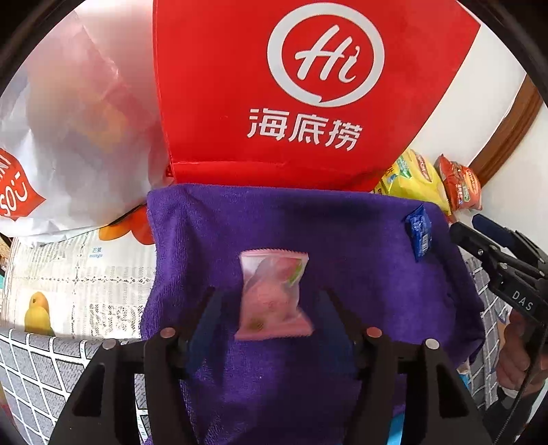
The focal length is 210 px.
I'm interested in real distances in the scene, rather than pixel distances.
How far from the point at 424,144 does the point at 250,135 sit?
0.373 m

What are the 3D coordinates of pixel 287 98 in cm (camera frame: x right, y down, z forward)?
(1.2, -9.9, 12.6)

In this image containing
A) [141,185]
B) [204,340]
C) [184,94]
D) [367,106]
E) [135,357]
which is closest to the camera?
[135,357]

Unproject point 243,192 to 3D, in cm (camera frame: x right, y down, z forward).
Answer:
(-2.3, -3.8, 17.4)

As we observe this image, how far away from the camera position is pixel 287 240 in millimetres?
188

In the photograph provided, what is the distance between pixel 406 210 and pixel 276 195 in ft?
0.538

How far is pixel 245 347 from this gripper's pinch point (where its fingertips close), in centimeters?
5.1

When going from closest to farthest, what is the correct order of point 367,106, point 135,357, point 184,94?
point 135,357 < point 184,94 < point 367,106

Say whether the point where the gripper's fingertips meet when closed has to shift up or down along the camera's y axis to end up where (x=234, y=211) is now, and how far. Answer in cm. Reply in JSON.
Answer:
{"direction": "up", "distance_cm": 5.7}

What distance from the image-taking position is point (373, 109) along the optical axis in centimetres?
13.3

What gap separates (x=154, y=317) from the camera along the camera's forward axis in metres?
0.104

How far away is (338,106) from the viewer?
0.133m

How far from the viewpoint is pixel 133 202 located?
0.175m

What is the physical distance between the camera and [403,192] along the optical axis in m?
0.238

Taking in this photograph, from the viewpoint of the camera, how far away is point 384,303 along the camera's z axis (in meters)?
0.179

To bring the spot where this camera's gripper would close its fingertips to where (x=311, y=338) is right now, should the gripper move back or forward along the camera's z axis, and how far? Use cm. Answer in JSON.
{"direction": "forward", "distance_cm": 2.2}

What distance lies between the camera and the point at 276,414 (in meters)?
0.114

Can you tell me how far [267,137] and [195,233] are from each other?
95 millimetres

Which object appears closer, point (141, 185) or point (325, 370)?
point (325, 370)

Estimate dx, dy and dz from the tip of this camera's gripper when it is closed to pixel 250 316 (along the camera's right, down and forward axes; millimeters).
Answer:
(-14, 20, 10)

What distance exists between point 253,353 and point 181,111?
0.604 ft

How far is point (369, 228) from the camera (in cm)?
21.4

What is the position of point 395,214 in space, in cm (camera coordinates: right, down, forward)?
(14.7, -2.7, 21.6)

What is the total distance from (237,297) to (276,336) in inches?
1.64

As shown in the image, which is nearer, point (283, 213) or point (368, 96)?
point (368, 96)

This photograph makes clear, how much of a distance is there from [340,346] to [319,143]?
0.504 ft
